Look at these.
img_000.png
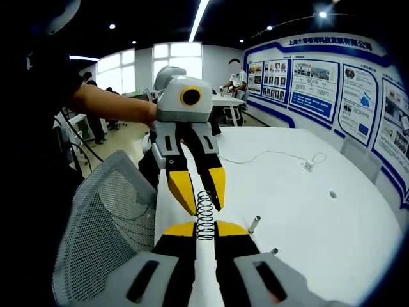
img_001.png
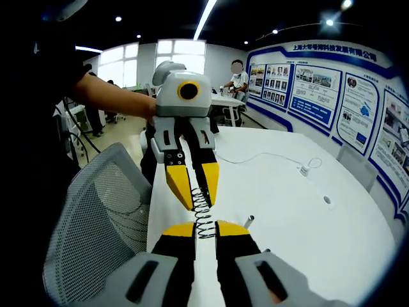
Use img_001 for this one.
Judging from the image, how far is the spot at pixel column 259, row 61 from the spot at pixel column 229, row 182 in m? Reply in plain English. The direct distance between the spot at pixel column 259, row 61 and the spot at pixel column 229, row 182 works out to 4.30 metres.
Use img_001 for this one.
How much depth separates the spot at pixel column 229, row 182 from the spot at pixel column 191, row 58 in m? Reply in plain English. The additional distance from the camera to the spot at pixel column 191, row 58, beyond the spot at pixel column 229, row 182, is 3.13 metres.
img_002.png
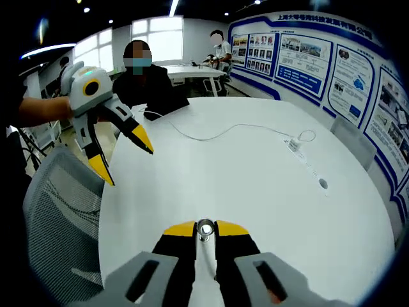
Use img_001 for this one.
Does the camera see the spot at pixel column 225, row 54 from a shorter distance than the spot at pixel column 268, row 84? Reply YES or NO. NO
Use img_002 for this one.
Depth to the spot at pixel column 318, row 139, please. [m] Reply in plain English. From the lens, the spot at pixel column 318, row 139 is about 0.50 metres away.
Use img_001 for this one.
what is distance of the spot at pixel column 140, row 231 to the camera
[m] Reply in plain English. The depth of the spot at pixel column 140, row 231 is 0.27 metres.
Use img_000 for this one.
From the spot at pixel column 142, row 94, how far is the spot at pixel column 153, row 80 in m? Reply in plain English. The distance from the spot at pixel column 142, row 94 to the spot at pixel column 153, row 80 is 0.59 metres.
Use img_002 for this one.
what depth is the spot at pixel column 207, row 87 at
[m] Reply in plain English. Seen from the camera, the spot at pixel column 207, row 87 lies at a depth of 2.12 metres.
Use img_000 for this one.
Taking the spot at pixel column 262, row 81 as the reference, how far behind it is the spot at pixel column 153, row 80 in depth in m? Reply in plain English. The camera's distance to the spot at pixel column 153, row 80 is greater than its distance to the spot at pixel column 262, row 81 by 0.58 metres.
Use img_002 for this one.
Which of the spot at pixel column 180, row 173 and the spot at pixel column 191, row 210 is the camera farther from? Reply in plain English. Between the spot at pixel column 191, row 210 and the spot at pixel column 180, row 173, the one that lies farther from the camera is the spot at pixel column 180, row 173.
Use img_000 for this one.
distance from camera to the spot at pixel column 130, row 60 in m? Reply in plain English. The spot at pixel column 130, row 60 lies at roughly 3.09 metres from the camera.
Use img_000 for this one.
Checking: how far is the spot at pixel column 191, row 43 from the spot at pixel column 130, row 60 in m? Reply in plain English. The actual distance between the spot at pixel column 191, row 43 and the spot at pixel column 130, row 60 is close to 2.10 metres.
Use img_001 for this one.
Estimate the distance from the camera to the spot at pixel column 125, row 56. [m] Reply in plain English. Measured from the camera, the spot at pixel column 125, row 56 is 2.94 metres away.
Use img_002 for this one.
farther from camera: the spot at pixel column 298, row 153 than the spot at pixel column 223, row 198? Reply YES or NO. YES
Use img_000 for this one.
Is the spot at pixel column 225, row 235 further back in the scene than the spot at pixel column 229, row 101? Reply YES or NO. NO
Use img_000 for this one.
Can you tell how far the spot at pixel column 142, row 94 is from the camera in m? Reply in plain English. In camera coordinates, the spot at pixel column 142, row 94 has a depth of 3.71 metres.
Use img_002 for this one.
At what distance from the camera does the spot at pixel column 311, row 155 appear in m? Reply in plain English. Along the camera's viewing axis, the spot at pixel column 311, row 155 is 0.39 metres out.
